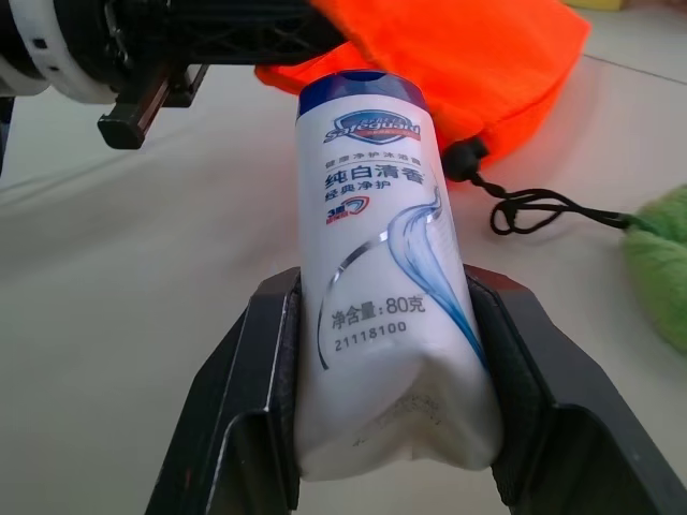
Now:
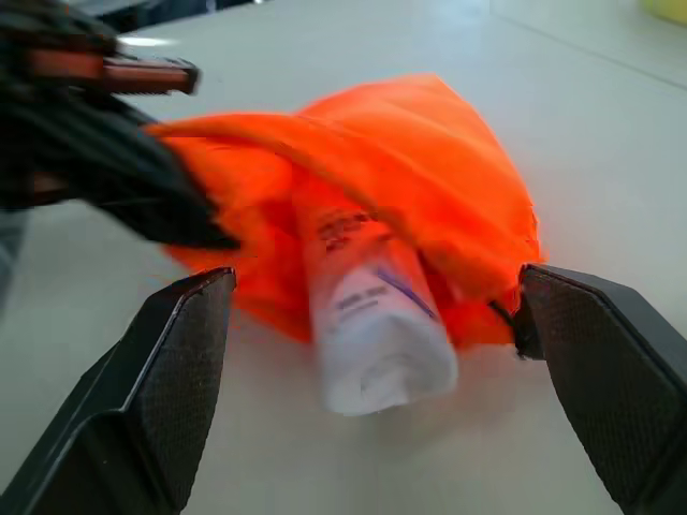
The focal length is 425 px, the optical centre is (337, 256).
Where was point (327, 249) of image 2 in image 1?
moved
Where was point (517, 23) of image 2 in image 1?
out of view
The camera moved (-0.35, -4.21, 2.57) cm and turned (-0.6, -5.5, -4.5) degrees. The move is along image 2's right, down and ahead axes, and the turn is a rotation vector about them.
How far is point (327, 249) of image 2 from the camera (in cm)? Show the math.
Match in image 1: it moved, so can't triangulate
Depth by eye ≈ 12.5 cm
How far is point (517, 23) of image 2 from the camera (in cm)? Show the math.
Match in image 1: out of view, so can't triangulate
Depth by eye ≈ 38.3 cm
